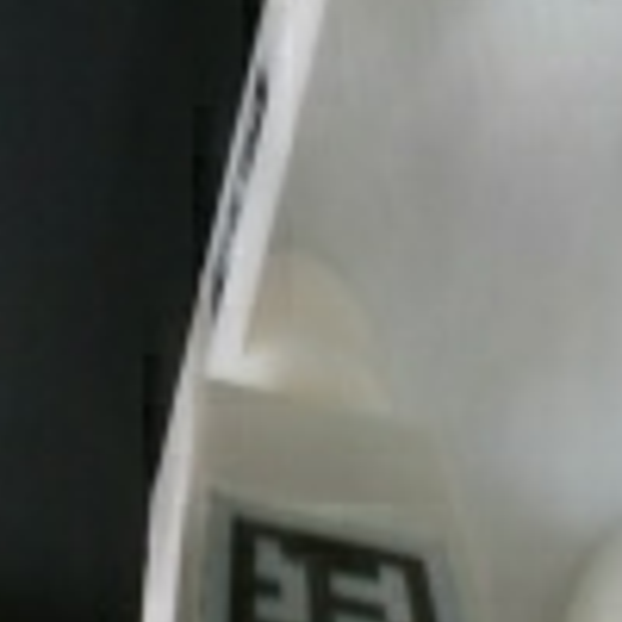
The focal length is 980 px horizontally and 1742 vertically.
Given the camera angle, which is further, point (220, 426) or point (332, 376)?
point (332, 376)

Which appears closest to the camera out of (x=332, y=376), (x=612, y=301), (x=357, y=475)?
(x=357, y=475)

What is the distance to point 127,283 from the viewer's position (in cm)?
15.6

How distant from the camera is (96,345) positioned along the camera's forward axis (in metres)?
0.158

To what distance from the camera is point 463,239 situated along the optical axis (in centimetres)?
16.0

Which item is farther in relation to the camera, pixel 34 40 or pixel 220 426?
pixel 34 40

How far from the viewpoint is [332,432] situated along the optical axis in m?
0.120

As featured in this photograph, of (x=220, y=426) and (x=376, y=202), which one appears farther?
(x=376, y=202)

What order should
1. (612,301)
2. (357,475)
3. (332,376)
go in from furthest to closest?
(612,301) > (332,376) > (357,475)

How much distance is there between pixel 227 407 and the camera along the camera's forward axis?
4.62 inches

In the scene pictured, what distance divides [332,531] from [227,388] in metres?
0.024

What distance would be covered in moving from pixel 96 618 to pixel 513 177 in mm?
80

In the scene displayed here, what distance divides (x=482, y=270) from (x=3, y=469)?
81 mm

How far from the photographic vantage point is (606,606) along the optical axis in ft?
0.555

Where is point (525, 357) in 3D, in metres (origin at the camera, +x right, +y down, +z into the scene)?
(0.035, 0.004, 0.164)

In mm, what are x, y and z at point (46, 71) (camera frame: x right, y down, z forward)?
(-41, -21, 149)

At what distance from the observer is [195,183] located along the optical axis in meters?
0.155

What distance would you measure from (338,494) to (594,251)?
6.9 centimetres

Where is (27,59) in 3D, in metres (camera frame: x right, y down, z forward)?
(-0.043, -0.022, 0.149)

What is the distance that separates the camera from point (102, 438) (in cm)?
16.0

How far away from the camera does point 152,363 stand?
15.9 cm

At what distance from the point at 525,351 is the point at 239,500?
74 mm

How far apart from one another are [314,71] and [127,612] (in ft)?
0.199
